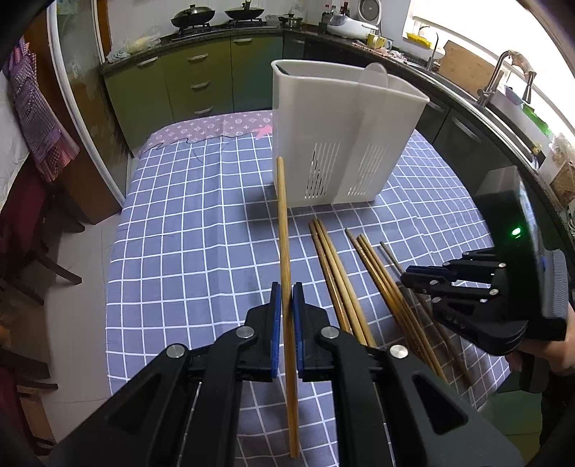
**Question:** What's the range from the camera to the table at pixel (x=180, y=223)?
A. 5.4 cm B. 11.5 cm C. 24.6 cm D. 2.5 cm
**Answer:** C

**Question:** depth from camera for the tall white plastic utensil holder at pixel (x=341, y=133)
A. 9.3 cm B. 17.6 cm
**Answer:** B

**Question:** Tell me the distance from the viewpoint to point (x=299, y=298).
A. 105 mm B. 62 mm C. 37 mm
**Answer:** A

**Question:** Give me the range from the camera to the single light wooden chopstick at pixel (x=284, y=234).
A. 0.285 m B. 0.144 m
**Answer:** B

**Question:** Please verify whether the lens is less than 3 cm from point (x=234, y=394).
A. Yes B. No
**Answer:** B

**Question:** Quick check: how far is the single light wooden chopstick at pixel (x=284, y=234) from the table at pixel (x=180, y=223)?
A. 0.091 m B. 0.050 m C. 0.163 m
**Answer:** C

